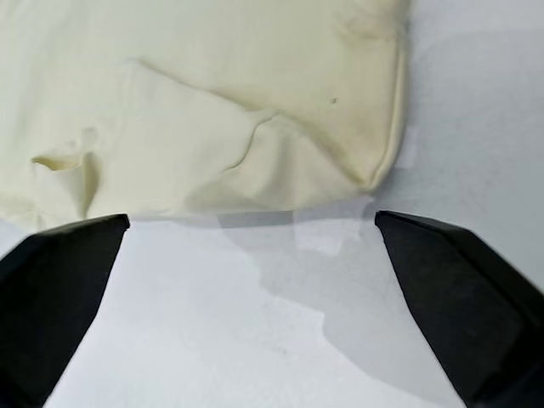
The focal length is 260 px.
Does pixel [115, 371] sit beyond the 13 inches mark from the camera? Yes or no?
no

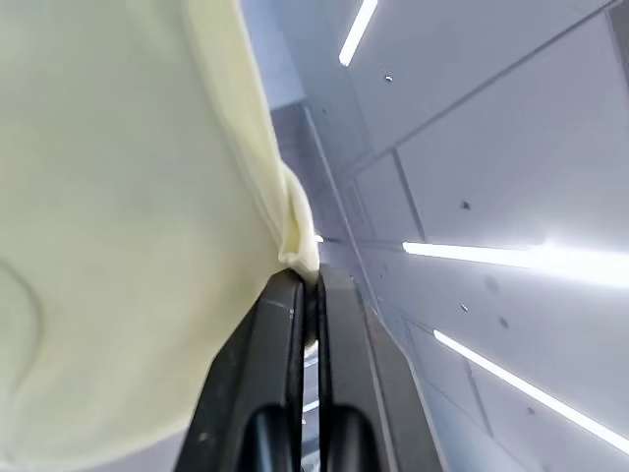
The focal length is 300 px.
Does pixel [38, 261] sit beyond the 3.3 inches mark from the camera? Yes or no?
yes

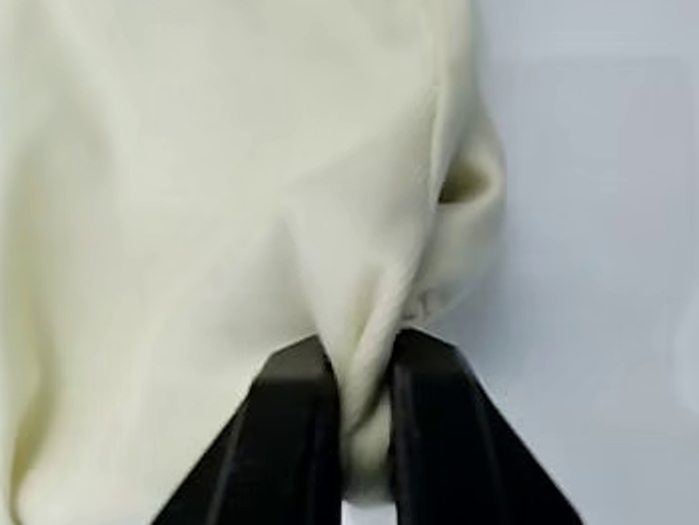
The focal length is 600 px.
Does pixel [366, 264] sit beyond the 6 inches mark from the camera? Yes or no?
no

